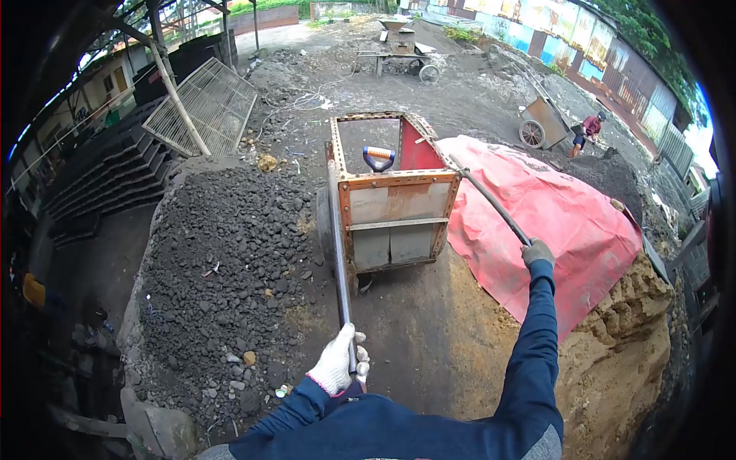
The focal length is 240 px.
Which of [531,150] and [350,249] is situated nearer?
[350,249]

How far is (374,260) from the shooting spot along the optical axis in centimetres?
120.1

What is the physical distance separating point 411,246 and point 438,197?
0.308 meters

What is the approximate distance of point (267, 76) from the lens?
133.65 inches

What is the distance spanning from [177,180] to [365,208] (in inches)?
70.79

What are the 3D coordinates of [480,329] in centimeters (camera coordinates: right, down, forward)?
(79.0, 66.8, 138.3)

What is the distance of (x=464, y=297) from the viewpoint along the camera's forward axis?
153.2 cm

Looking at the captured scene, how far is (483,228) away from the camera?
5.401ft

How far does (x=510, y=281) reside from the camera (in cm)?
145.3

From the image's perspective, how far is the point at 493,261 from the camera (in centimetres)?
157.6

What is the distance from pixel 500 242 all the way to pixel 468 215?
34.7 cm

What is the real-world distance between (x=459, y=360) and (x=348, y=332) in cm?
117.4

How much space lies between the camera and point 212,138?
214.5 cm

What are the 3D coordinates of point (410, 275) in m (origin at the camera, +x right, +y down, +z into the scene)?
(0.303, 0.291, 1.560)

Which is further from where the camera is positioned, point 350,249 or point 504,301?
point 504,301

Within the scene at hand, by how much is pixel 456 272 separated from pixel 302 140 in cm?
230.4

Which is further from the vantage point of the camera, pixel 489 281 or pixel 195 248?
pixel 489 281

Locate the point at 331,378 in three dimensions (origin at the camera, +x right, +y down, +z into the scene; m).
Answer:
(-0.063, 0.272, 0.374)

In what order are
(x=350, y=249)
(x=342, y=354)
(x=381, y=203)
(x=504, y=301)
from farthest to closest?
(x=504, y=301), (x=350, y=249), (x=381, y=203), (x=342, y=354)

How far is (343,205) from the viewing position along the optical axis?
91.4 cm

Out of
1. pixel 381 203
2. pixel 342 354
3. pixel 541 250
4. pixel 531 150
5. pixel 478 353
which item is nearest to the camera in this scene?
pixel 342 354

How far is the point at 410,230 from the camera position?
1094 mm

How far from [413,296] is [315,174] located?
1533 mm
